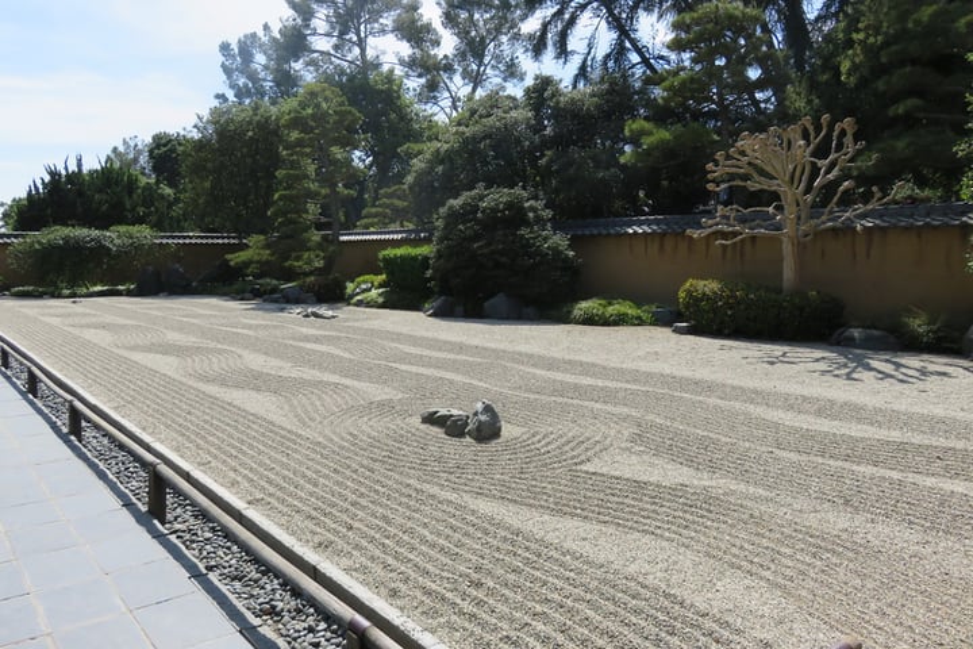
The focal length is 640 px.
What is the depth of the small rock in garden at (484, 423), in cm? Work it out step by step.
Opposite edges: (484, 399), (484, 442)
Actual size ≈ 34.4 cm
Size in the image = 442 - 399 = 43 px
Depth = focal length * actual size / size in the image = 640 * 34.4 / 43 = 512.0 cm
